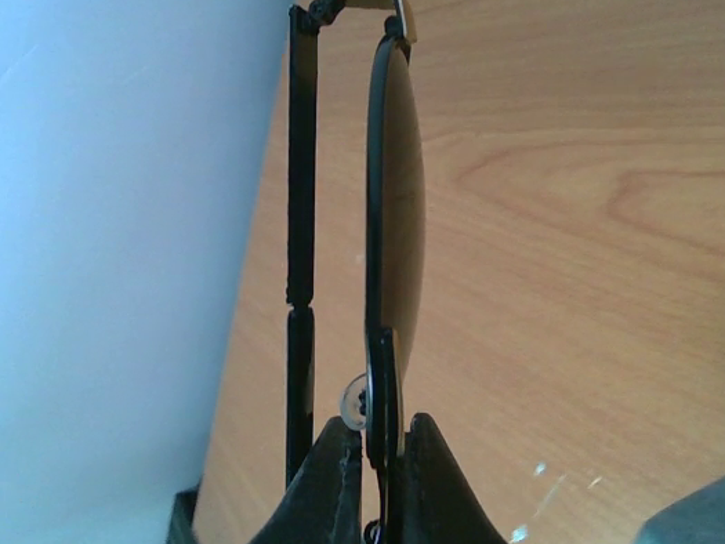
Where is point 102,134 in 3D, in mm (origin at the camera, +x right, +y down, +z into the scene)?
(-275, -146, 568)

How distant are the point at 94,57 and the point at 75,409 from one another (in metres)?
0.398

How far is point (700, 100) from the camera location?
0.219 meters

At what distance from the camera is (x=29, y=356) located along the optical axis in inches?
23.55

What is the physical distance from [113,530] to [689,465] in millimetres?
727

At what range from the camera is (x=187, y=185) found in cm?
62.8

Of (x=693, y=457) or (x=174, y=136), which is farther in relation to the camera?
(x=174, y=136)

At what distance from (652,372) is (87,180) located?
0.559 metres

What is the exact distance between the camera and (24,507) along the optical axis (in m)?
0.647

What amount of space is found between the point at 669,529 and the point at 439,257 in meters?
0.215

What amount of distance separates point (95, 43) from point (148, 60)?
0.169ft

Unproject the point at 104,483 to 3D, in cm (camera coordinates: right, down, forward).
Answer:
(-32.5, 26.7, 69.1)

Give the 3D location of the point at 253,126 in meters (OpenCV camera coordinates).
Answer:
(-0.131, -0.176, 0.646)

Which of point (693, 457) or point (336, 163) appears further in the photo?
point (336, 163)

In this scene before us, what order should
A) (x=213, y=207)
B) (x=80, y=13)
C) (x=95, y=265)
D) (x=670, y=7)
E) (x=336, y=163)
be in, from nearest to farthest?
(x=670, y=7) < (x=336, y=163) < (x=80, y=13) < (x=95, y=265) < (x=213, y=207)

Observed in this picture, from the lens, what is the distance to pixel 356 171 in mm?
432

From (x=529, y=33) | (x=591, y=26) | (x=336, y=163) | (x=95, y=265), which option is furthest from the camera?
(x=95, y=265)

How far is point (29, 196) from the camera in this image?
1.811 feet

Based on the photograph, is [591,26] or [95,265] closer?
[591,26]

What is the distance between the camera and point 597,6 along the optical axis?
0.859 feet

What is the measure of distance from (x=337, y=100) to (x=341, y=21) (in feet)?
0.239

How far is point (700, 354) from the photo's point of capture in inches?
8.47

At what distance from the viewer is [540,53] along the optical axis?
0.289 metres
